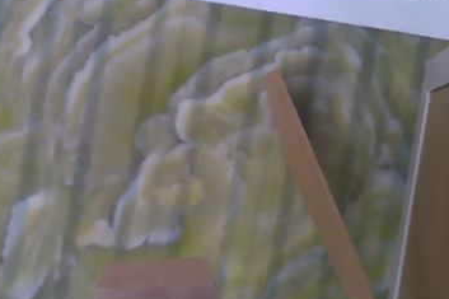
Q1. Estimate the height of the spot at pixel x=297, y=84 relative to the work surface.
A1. Approx. 0.0 cm

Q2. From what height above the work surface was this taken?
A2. Approx. 43.2 cm

